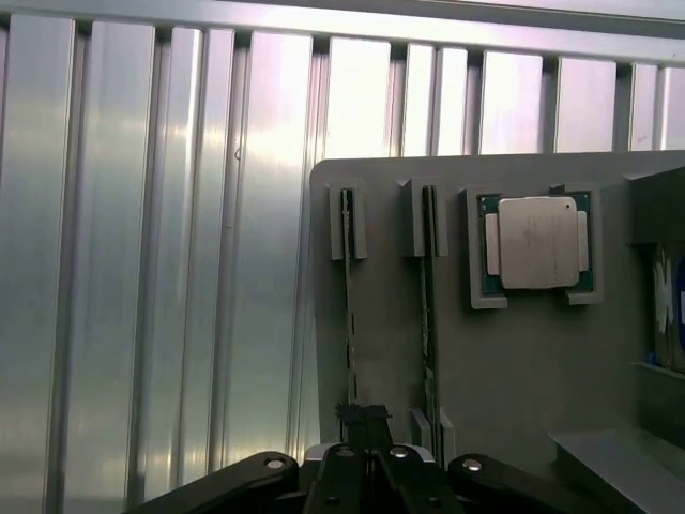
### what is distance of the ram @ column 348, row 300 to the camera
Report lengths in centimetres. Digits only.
18.7

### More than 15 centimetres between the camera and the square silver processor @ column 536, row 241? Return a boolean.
true

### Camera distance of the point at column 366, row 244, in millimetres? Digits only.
204

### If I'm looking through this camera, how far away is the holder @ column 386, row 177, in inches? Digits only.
8.1

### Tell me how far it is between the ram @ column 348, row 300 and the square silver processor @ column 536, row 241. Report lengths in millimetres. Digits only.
92

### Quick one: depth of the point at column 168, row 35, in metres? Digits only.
0.213

